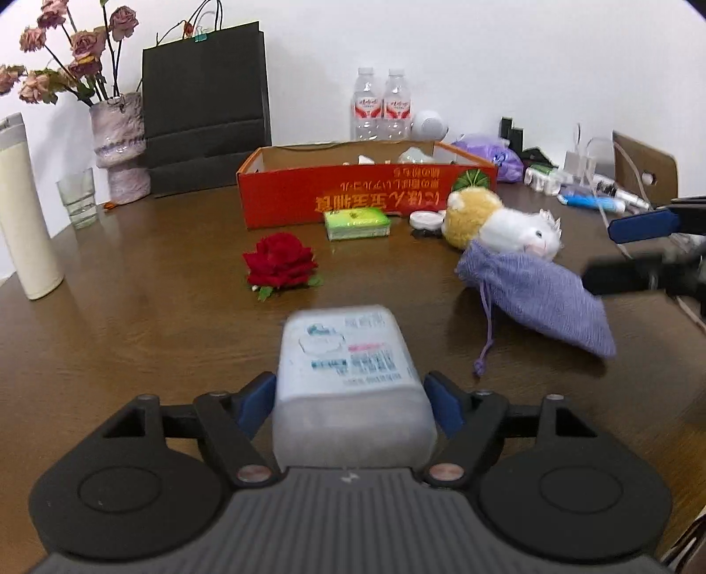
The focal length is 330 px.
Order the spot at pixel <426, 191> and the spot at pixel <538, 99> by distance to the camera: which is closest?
spot at pixel <426, 191>
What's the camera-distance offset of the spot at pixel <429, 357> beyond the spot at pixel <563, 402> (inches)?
4.7
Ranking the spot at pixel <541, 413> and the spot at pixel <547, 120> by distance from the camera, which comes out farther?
spot at pixel <547, 120>
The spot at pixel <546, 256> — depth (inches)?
10.1
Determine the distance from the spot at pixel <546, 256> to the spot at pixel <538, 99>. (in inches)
28.1
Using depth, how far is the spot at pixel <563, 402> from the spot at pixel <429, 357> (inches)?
4.7
